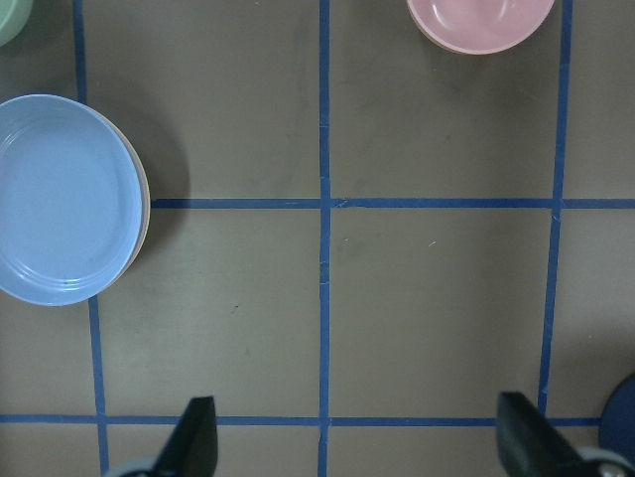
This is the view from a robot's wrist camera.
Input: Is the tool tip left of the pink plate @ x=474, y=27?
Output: Yes
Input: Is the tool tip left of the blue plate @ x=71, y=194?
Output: No
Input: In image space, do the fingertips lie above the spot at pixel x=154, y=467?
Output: Yes
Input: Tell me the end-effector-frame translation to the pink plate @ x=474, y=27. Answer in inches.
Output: Right: 5.3 inches, up: 9.0 inches and forward: 12.2 inches
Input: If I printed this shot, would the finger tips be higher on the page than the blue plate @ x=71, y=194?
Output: No
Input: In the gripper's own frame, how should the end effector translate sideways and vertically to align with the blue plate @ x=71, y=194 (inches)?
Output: Left: 10.4 inches and up: 2.7 inches
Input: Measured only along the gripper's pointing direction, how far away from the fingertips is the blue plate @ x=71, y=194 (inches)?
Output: 12.4 inches
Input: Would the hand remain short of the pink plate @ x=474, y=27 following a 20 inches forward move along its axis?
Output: No
